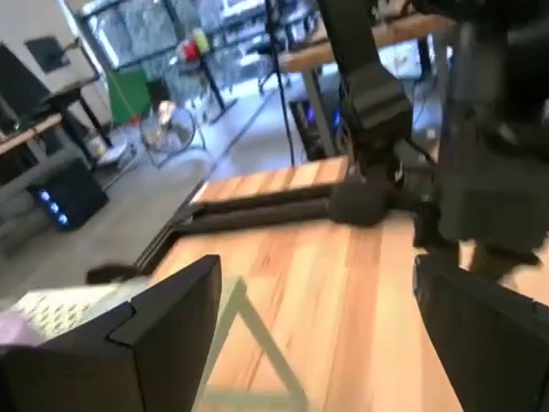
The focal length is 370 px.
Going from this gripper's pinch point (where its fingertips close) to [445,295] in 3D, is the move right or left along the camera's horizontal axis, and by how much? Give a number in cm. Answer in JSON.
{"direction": "right", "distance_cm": 2.8}

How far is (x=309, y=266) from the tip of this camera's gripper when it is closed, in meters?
0.384

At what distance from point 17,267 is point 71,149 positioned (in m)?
1.307

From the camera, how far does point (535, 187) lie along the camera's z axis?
0.181 metres

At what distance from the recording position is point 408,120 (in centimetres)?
44.1

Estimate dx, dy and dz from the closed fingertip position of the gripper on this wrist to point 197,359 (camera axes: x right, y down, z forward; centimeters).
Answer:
(-3.2, 1.6, -2.1)

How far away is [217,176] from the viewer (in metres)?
3.375

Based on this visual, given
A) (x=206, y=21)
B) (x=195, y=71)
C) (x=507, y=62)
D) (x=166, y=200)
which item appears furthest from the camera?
(x=195, y=71)

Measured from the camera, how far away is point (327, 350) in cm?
36.9

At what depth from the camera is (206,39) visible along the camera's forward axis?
14.422 ft

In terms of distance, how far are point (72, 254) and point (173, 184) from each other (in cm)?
105.8

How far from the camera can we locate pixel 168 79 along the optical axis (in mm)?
4881

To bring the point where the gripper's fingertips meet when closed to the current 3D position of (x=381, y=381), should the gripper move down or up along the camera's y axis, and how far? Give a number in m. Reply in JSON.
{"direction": "down", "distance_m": 0.135}

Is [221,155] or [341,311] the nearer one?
[341,311]

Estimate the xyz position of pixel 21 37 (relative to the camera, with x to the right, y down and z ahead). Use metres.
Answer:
(-2.862, -1.908, 4.262)

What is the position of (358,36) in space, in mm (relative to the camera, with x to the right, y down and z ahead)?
(96, -192, 417)

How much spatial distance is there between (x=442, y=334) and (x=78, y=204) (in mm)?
4013

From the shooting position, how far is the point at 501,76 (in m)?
0.168

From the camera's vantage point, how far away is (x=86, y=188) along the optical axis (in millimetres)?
3696

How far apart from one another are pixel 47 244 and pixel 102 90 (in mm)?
2324

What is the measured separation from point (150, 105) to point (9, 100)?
5.631ft

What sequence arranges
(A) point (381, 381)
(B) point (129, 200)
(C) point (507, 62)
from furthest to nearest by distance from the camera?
1. (B) point (129, 200)
2. (A) point (381, 381)
3. (C) point (507, 62)

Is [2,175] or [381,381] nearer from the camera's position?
[381,381]

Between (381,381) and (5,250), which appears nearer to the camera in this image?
(381,381)

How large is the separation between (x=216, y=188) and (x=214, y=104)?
172.00 inches

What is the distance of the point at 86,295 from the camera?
0.321m

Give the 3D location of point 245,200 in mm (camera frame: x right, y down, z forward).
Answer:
(-52, -9, 671)
